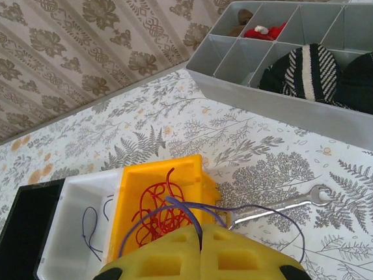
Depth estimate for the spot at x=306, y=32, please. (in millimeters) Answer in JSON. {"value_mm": 370}
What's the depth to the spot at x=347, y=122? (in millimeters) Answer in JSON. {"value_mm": 271}
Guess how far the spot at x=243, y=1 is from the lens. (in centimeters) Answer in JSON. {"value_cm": 42.3}
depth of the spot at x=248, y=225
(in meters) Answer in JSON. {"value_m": 0.326}
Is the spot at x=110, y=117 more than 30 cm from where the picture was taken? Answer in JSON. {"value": true}
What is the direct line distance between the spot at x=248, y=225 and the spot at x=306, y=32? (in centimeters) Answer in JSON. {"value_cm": 29.3}
